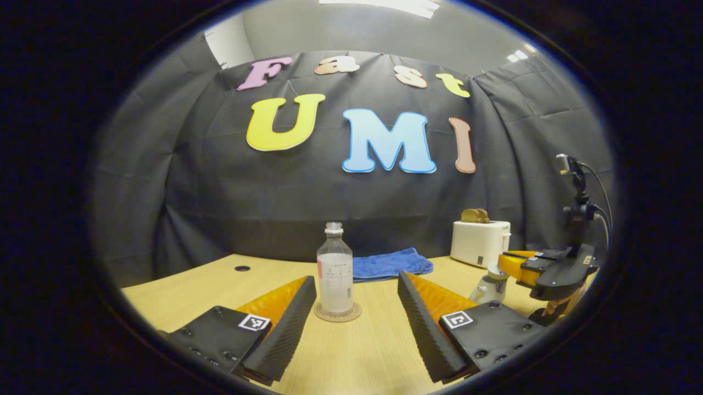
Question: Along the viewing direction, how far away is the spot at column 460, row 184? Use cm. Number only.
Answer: 39.4

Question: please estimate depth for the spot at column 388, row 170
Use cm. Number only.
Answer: 39.3

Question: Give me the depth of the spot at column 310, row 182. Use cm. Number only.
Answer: 38.8

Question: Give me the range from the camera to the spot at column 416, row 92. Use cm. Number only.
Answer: 40.3

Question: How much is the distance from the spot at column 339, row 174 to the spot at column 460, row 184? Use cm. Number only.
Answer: 31.2

